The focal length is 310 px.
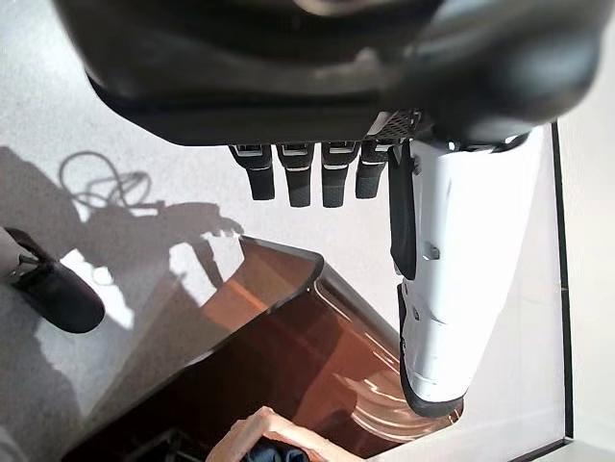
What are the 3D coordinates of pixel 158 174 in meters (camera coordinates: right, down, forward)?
(-0.262, -0.086, 0.518)

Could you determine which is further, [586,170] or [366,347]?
[586,170]

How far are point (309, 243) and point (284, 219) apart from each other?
0.074 meters

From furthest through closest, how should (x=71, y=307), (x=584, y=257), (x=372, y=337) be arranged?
1. (x=584, y=257)
2. (x=71, y=307)
3. (x=372, y=337)

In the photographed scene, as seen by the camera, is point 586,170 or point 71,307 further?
point 586,170

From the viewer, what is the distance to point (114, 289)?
1.554 feet

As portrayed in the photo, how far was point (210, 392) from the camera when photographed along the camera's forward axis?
33.1 centimetres

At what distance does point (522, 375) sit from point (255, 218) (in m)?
1.291

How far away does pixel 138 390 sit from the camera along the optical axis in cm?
47.9

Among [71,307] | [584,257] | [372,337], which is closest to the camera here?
[372,337]

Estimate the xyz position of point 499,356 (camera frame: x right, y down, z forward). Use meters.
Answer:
(0.690, 0.489, 1.156)

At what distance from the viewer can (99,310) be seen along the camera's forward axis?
445 mm

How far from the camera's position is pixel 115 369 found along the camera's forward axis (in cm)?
46.7

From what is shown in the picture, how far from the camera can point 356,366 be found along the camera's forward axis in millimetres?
301

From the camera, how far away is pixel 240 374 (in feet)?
1.033

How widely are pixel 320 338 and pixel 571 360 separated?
5.629ft

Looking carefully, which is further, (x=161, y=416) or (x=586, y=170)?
(x=586, y=170)

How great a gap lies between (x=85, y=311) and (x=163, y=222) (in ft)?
0.544

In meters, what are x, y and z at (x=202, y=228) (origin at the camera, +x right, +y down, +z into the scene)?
(-0.200, 0.005, 0.549)

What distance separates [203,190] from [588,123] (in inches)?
68.31

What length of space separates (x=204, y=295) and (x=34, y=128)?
347mm

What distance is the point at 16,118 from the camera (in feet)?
1.413

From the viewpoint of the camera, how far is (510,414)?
1.178m
